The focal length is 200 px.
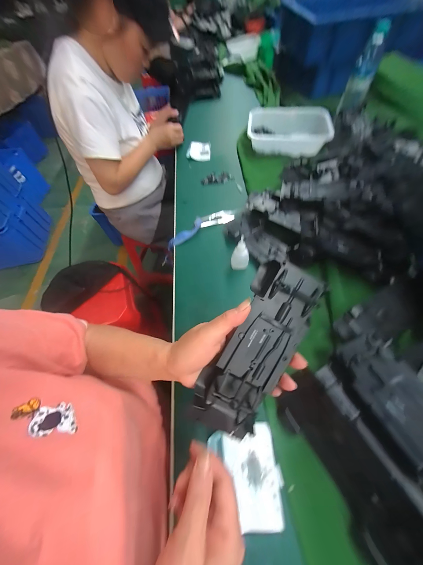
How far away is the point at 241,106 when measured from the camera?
970mm

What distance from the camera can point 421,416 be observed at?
0.720 ft

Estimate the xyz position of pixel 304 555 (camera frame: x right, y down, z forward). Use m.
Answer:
(0.101, 0.295, 0.211)

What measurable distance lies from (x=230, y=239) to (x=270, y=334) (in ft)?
1.02

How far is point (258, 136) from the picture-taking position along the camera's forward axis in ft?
1.96

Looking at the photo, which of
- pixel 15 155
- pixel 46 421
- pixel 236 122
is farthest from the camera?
pixel 15 155

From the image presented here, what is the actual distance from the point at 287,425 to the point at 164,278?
946 mm

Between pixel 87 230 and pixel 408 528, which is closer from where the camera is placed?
pixel 408 528

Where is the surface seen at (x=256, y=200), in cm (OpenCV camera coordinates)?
(10.5, -19.1, 45.7)

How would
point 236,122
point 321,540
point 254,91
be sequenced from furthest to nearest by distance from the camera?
point 236,122 > point 254,91 > point 321,540

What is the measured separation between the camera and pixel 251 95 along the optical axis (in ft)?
3.09

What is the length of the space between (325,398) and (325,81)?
3.880 feet

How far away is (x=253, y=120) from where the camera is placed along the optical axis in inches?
26.62

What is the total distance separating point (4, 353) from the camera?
0.599 feet

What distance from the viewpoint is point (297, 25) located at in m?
0.75

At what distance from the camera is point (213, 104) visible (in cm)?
94.2

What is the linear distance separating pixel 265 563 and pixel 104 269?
0.82 metres

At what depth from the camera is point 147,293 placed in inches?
42.51

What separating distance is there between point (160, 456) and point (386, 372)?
322mm

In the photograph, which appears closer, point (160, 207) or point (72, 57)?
point (72, 57)

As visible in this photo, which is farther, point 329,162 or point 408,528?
point 329,162

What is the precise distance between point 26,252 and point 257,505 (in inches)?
71.79

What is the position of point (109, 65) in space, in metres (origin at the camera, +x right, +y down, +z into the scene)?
(-0.275, -0.584, 0.526)
